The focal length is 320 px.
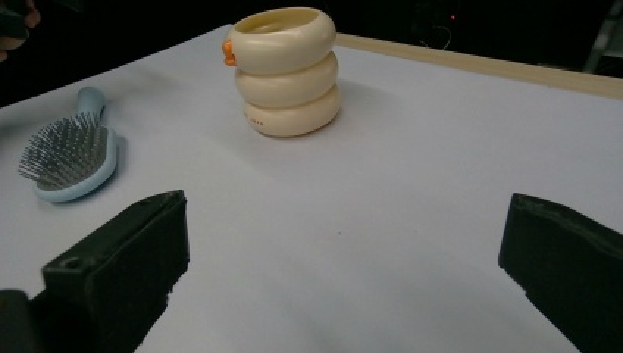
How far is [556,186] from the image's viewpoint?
22.7 centimetres

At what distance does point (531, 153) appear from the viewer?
256 millimetres

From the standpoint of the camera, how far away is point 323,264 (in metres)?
0.20

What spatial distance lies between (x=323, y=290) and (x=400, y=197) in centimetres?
9.2

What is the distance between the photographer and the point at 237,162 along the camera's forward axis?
0.988 feet

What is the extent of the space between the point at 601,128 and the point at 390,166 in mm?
182

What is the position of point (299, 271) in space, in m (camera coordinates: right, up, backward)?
(-0.008, -0.060, -0.203)

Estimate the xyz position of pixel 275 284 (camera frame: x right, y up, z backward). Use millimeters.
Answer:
(-22, -67, -198)

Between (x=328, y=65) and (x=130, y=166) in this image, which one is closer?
(x=328, y=65)

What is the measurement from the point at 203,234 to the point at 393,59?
33.7 centimetres

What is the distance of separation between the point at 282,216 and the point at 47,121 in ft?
1.32

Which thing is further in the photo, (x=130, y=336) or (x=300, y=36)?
(x=300, y=36)

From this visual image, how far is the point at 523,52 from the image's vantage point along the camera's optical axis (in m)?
1.25

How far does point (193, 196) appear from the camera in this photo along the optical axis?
0.27 m

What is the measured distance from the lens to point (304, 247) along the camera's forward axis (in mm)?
217

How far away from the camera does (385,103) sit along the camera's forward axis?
34.7 centimetres

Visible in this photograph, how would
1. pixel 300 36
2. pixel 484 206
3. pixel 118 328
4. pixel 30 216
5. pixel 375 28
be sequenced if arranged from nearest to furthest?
pixel 118 328
pixel 484 206
pixel 300 36
pixel 30 216
pixel 375 28

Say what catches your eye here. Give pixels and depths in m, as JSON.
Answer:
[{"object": "brush", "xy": [69, 155], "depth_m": 0.307}]
